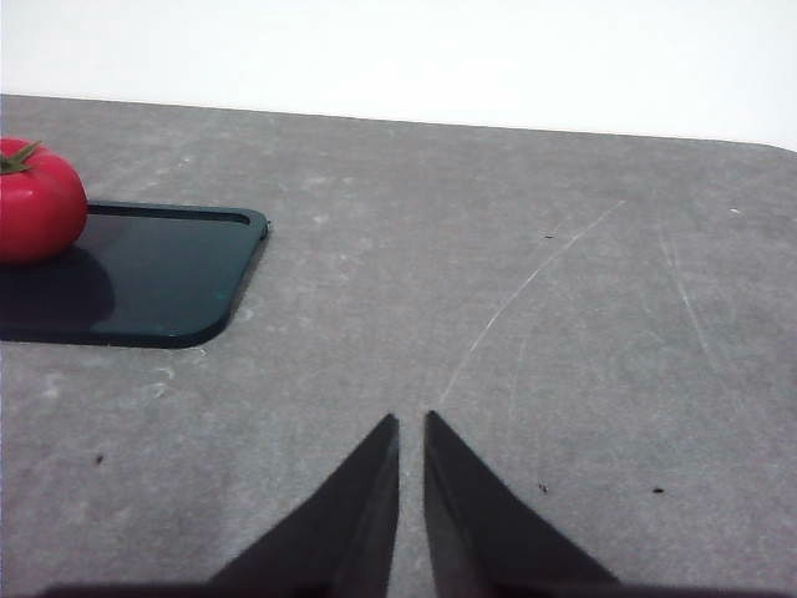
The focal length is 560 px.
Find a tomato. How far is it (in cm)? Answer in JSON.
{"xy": [42, 196], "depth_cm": 33.6}
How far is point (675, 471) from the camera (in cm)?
26.8
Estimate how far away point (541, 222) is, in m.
0.485
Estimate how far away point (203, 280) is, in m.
0.363
